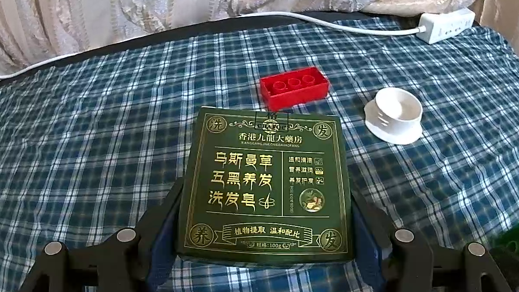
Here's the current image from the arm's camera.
In this image, the depth of the red brick @ [293, 87] is roughly 264 millimetres.
From the lens, the dark green soap box @ [267, 187] is about 98 millimetres away.
Along its longest axis, the red brick @ [293, 87] measures 70 millimetres.
In the real scene, the white cap @ [393, 115] and the white power strip @ [445, 25] are separated by 269 millimetres, point to point.
Taking depth into account, the red brick @ [293, 87] and the dark green soap box @ [267, 187] are 176 millimetres apart.
